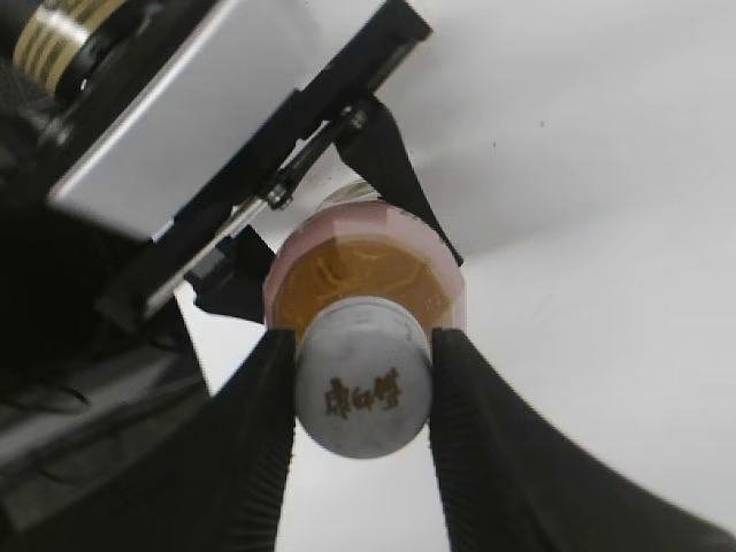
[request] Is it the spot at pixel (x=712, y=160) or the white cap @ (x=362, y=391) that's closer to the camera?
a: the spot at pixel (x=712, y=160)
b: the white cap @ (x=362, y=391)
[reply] b: the white cap @ (x=362, y=391)
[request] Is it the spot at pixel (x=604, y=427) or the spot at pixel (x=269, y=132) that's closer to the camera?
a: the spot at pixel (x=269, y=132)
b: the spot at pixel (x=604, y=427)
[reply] a: the spot at pixel (x=269, y=132)
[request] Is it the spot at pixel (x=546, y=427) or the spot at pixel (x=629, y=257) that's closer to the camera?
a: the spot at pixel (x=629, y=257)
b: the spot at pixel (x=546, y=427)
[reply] b: the spot at pixel (x=546, y=427)
